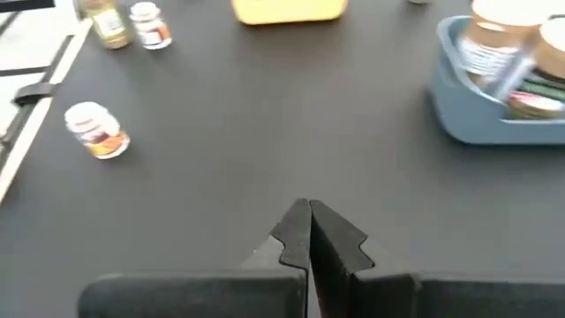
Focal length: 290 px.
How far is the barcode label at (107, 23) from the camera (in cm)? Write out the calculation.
Physical size ≈ 3.5 cm
Endpoints: (99, 28), (119, 18)
Apparent size = √((119 − 99)² + (28 − 18)²) = 22 px
Distance from the camera = focal length × physical size / apparent size = 290 × 3.5 / 22 = 46.1 cm
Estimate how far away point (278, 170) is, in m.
0.32
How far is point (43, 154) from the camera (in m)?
0.35
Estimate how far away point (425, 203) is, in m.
0.28
